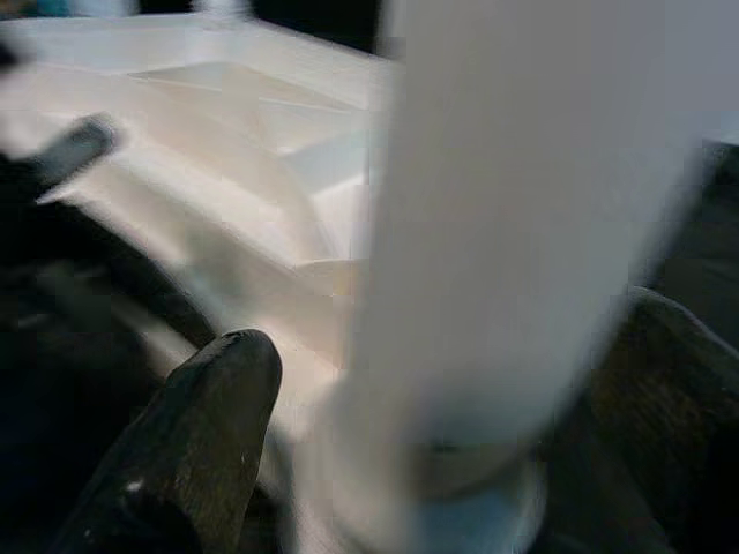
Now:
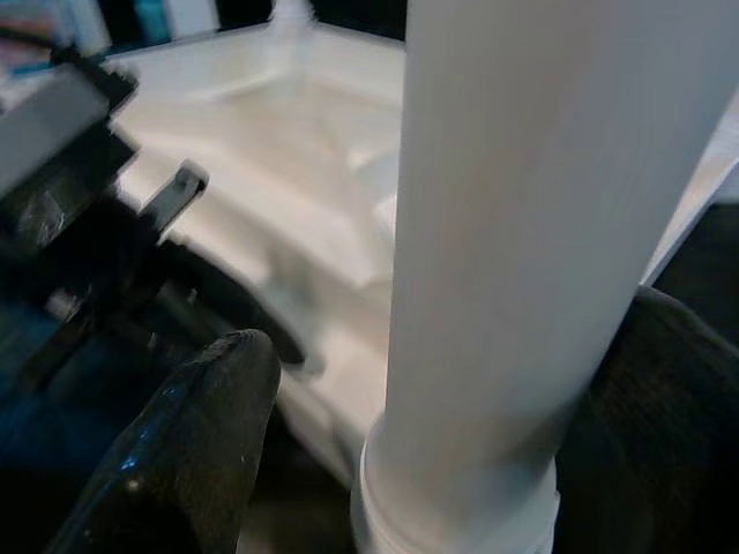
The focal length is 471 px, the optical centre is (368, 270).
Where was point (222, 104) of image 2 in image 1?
[135, 81]
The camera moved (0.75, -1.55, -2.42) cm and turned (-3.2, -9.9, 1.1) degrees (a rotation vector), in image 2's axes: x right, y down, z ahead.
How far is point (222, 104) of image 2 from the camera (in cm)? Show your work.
Same point in image 1: (135, 81)
Lens distortion: small
Without the rotation = (135, 81) rotated by (3.2, 9.9, -1.1) degrees = (222, 67)
Parallax in y = 67 - 104 = -37 px
Pixels from centre = 67 - 270 = -203 px
Depth = (focal length * move down - pixels from centre * move ahead) / parallax = (471 * (-1.55) - (-203) * (-2.42)) / (-37) = (-730.05 - 491.26) / (-37) = -1221.31 / (-37) = 33.0 cm
